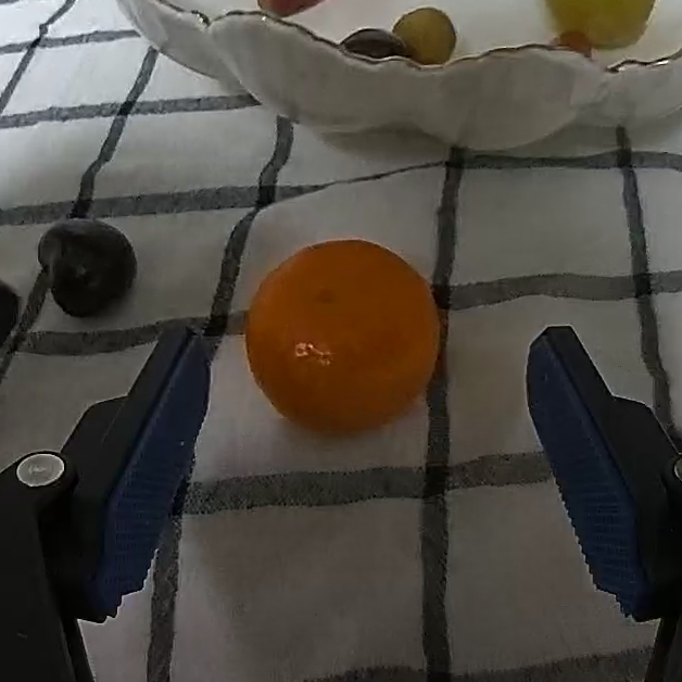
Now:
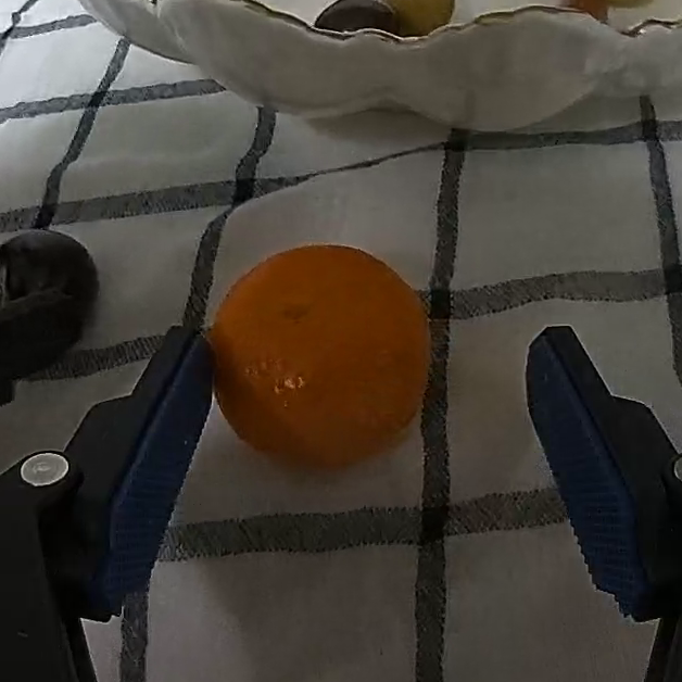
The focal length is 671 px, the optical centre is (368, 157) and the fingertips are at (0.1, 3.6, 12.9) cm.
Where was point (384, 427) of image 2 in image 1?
[397, 398]
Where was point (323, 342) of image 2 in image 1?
[351, 324]
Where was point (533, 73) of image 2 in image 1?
[527, 101]
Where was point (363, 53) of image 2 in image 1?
[390, 77]
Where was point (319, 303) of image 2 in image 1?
[348, 291]
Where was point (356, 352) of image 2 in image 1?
[379, 325]
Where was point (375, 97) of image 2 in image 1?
[393, 116]
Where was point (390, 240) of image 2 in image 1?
[400, 241]
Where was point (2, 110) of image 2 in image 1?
[33, 113]
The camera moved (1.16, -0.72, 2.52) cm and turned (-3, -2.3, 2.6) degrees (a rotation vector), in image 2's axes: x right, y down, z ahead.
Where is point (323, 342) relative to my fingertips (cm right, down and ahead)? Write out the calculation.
Same point in image 1: (351, 324)
Lens distortion: small
With the camera's turn undone = (351, 324) rotated by (3, 2.3, -2.6) degrees = (385, 287)
Parallax in x = 385 − 323 = 62 px
Pixels from centre = 385 − 368 = 17 px
Depth = (focal length × move right − pixels from centre × move ahead) / parallax = (671 × 1.16 − 17 × 2.52) / 62 = (778.36 − 42.84) / 62 = 735.52 / 62 = 11.9 cm
Right of the camera = (x − centre x) × depth / focal length = (323 − 368) × 11.9 / 671 = -0.8 cm
Down from the camera = (y − centre y) × depth / focal length = (342 − 157) × 11.9 / 671 = 3.3 cm
From the fingertips = (right, down, depth) − fingertips = (-0.8, 3.3, 11.9) − (0.1, 3.6, 12.9) = (-0.9, -0.3, -1.0) cm
Is that point where the fingertips would close? yes
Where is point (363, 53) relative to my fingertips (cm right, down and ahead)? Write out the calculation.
Same point in image 1: (390, 77)
Lens distortion: small
With the camera's turn undone = (390, 77) rotated by (3, 2.3, -2.6) degrees = (413, 39)
Parallax in x = 413 − 363 = 50 px
Pixels from centre = 413 − 368 = 45 px
Depth = (focal length × move right − pixels from centre × move ahead) / parallax = (671 × 1.16 − 45 × 2.52) / 50 = (778.36 − 113.4) / 50 = 664.96 / 50 = 13.3 cm
Right of the camera = (x − centre x) × depth / focal length = (363 − 368) × 13.3 / 671 = -0.1 cm
Down from the camera = (y − centre y) × depth / focal length = (53 − 157) × 13.3 / 671 = -2.1 cm
From the fingertips = (right, down, depth) − fingertips = (-0.1, -2.1, 13.3) − (0.1, 3.6, 12.9) = (-0.2, -5.7, 0.4) cm
Is that point where the fingertips would close? no
